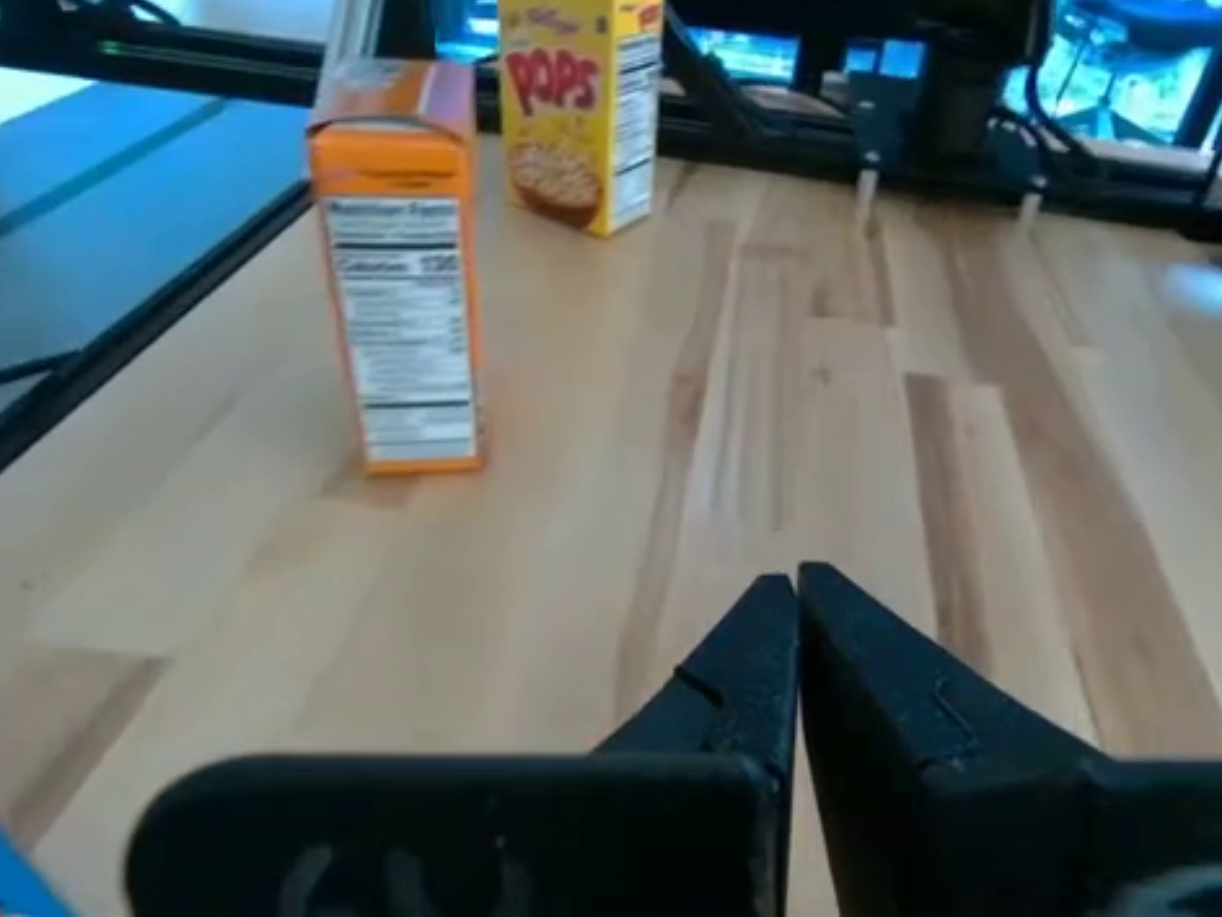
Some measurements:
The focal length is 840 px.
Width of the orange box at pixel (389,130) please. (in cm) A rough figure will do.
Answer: It's about 4 cm across.
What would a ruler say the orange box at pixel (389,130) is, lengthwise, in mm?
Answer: Maybe 132 mm.
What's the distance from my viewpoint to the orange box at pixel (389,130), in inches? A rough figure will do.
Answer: I'd say 9 in.
